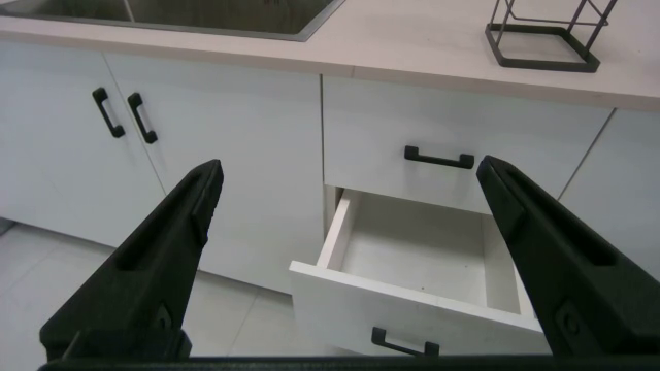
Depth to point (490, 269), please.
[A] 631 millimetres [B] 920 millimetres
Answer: [A] 631 millimetres
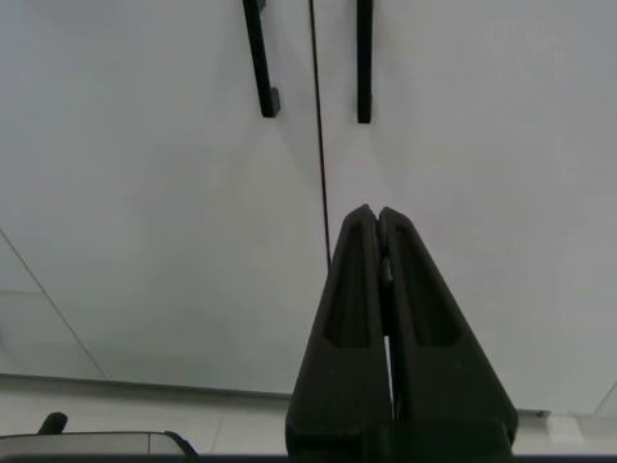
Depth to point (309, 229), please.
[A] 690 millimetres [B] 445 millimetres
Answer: [B] 445 millimetres
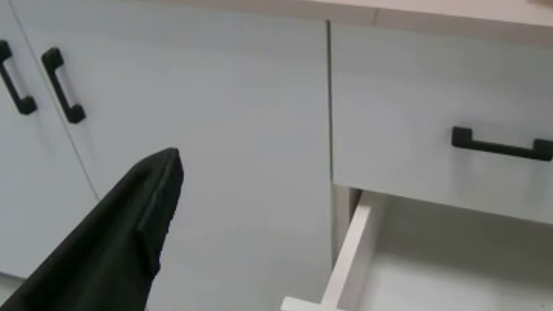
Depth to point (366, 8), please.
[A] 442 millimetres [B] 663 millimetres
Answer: [A] 442 millimetres
